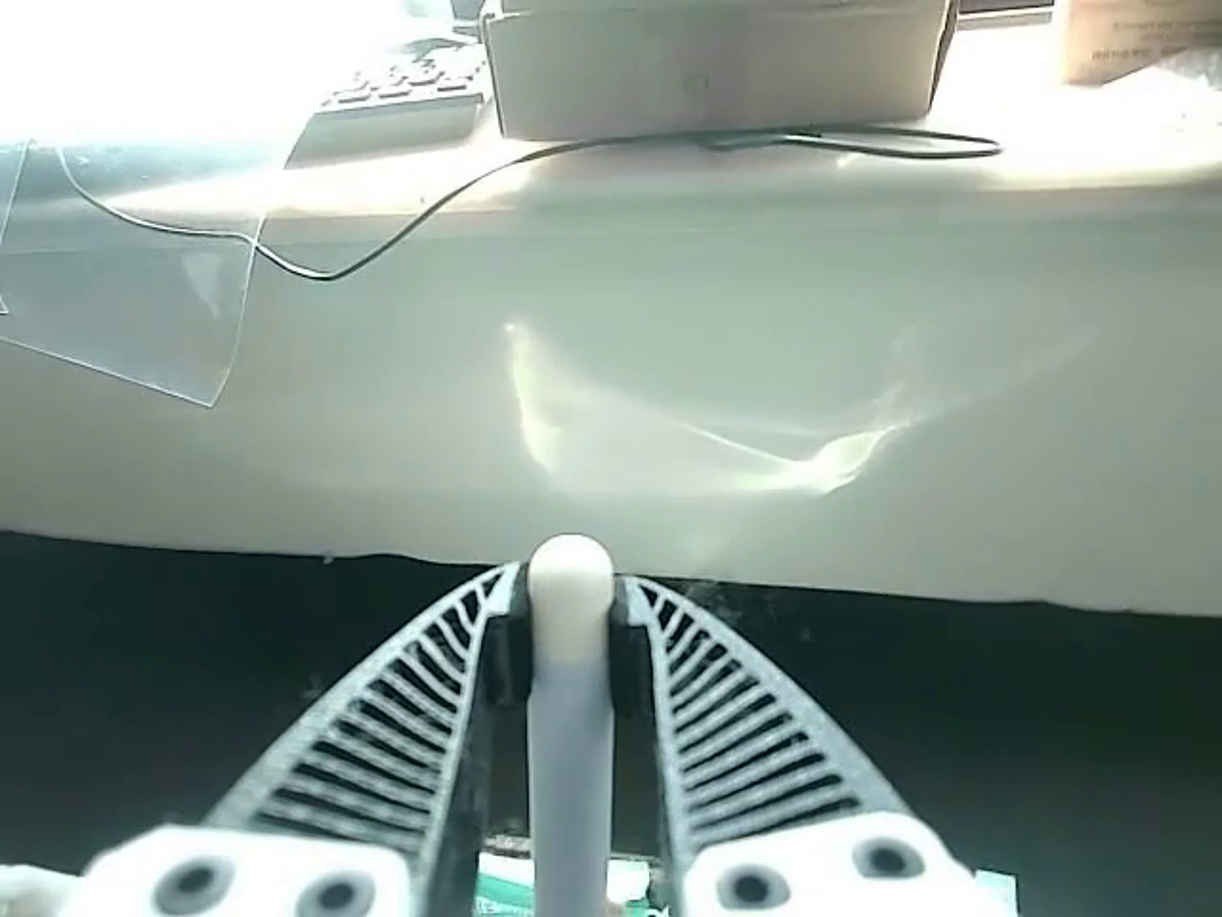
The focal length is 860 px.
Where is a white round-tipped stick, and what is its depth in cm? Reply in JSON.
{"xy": [569, 575], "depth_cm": 13.2}
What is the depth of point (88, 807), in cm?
48.4
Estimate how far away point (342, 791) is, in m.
0.087
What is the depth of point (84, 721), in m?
0.540
